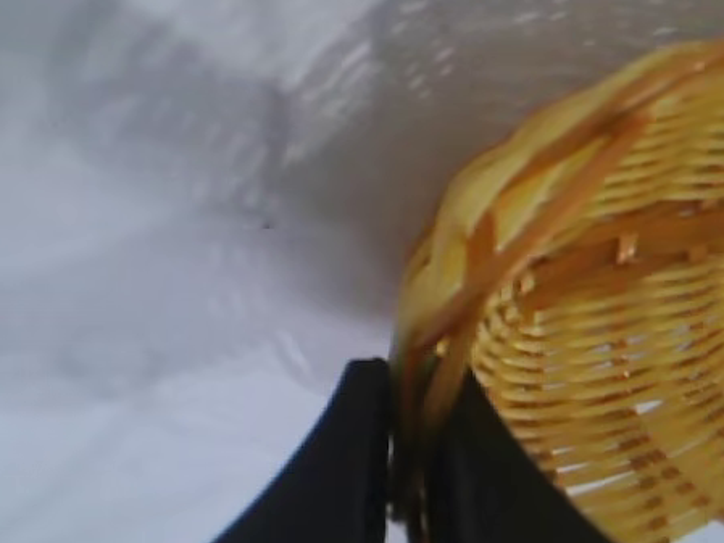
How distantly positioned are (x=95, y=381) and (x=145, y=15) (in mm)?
87

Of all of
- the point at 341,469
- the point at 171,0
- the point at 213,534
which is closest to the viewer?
the point at 341,469

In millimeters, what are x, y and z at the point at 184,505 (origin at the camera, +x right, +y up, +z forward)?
(-47, -63, 231)

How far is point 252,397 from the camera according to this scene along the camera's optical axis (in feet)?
0.738

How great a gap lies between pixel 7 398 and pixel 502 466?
0.469 ft

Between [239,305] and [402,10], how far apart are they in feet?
0.269

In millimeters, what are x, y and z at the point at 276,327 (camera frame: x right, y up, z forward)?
(-22, -15, 218)

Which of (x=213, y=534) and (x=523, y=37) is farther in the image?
(x=213, y=534)

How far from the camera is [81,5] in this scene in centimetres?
16.5

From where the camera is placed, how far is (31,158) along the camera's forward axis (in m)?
0.175

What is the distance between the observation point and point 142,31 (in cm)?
17.2

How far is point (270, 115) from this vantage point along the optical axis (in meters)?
0.191

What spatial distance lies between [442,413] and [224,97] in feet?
0.354

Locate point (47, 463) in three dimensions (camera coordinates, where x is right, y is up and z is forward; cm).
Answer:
(-7.5, -4.6, 20.9)

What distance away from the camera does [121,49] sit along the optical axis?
172mm

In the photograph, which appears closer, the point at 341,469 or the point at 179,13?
the point at 341,469

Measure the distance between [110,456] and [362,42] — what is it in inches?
4.70

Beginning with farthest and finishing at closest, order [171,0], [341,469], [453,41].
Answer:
[453,41]
[171,0]
[341,469]

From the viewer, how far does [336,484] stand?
0.088 metres

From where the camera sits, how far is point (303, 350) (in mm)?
225

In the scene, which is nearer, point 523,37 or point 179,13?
point 179,13

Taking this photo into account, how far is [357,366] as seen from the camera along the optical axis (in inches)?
4.66
